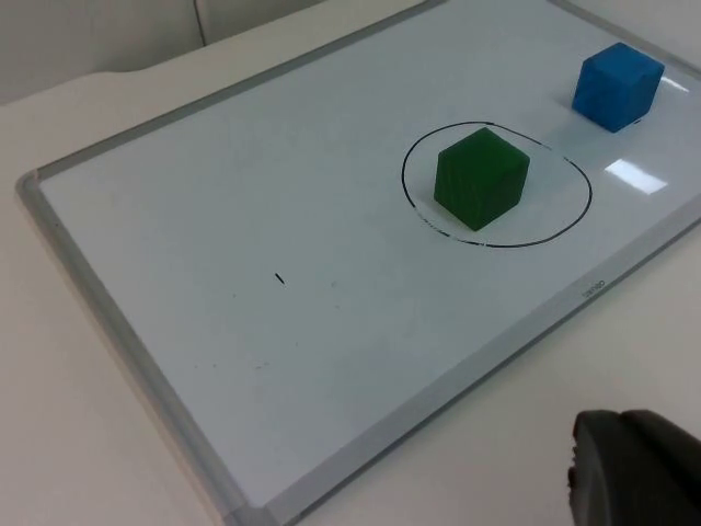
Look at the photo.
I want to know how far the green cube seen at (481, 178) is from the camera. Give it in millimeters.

499 millimeters from the camera.

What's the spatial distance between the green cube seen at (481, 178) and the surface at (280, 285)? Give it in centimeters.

About 16.9 centimeters, straight-line.

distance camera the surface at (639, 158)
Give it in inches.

I'd say 22.9 inches.

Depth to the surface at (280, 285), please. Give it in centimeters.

49.8 centimeters, roughly.

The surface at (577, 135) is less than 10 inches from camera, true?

No.

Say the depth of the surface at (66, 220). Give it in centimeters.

The depth is 55.0 centimeters.

